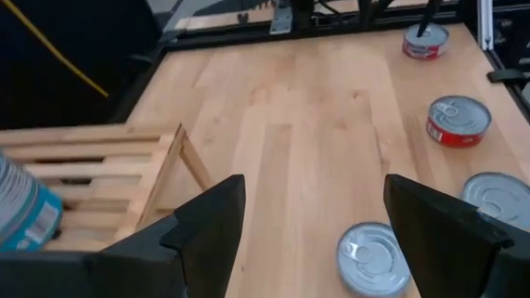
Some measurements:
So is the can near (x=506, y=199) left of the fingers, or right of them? right
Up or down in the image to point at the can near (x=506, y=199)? down
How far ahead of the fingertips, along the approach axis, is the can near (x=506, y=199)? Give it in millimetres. 217 millimetres
